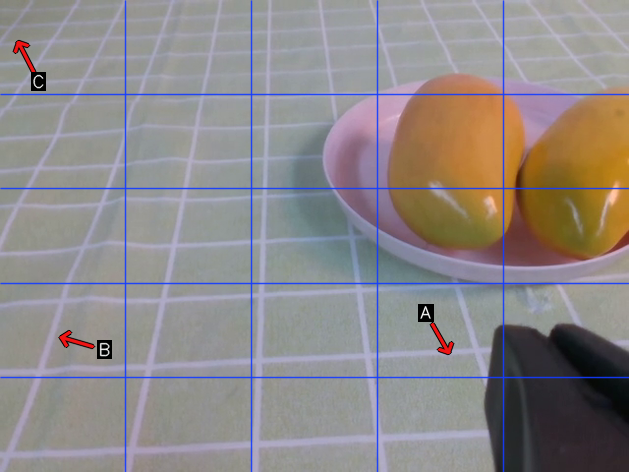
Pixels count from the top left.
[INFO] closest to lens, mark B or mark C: mark B
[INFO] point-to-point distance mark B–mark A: 6.9 in
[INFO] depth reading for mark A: 10.2 in
